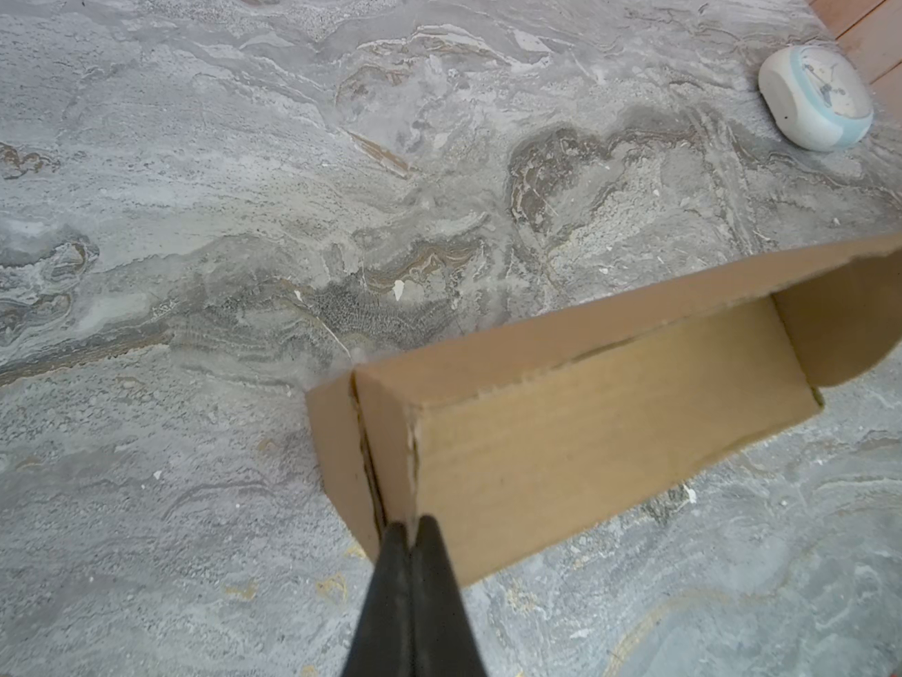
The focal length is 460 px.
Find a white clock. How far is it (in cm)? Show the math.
Pixel: (817, 96)
Edges: (793, 46), (842, 147)
Size in pixels = √((842 − 793)² + (147 − 46)²) = 112 px
Real size ≈ 10.1 cm
Distance from the camera = focal length × real size / size in pixels = 460 × 10.1 / 112 = 41.5 cm
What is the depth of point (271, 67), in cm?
32.9
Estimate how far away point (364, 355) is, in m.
0.277
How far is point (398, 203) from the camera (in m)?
0.317
